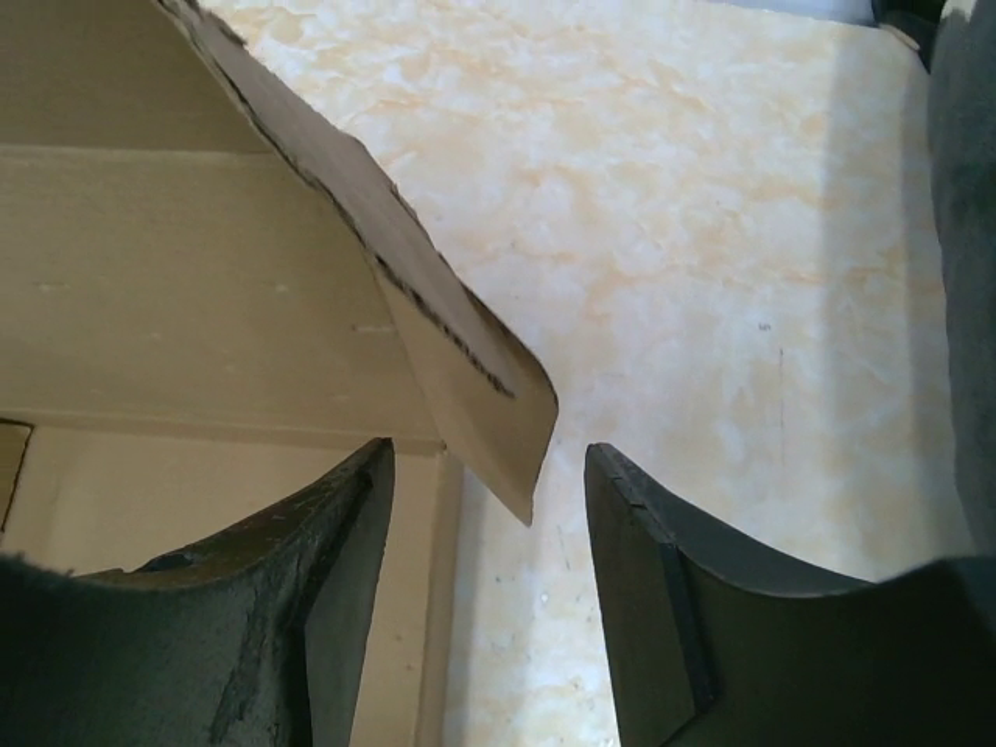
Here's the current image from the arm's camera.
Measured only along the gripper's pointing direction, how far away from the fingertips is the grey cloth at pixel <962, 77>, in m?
0.22 metres forward.
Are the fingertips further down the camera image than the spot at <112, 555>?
No.
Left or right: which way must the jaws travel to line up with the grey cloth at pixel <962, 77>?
Right, I think.
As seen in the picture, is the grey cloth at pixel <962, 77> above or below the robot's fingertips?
The grey cloth at pixel <962, 77> appears above the robot's fingertips in the picture.
